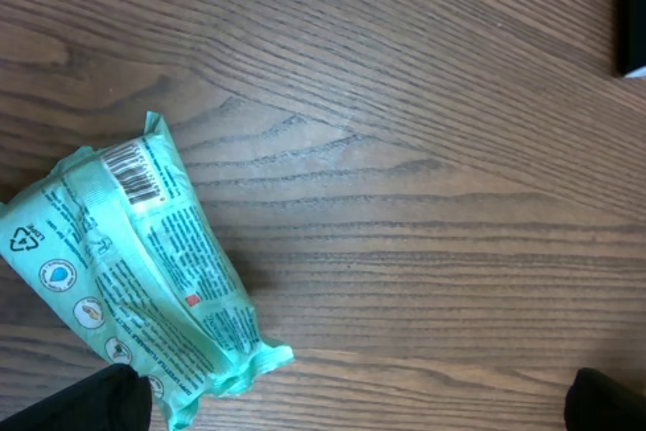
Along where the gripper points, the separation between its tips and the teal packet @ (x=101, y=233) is 0.08 m.
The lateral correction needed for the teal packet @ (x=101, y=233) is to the left.
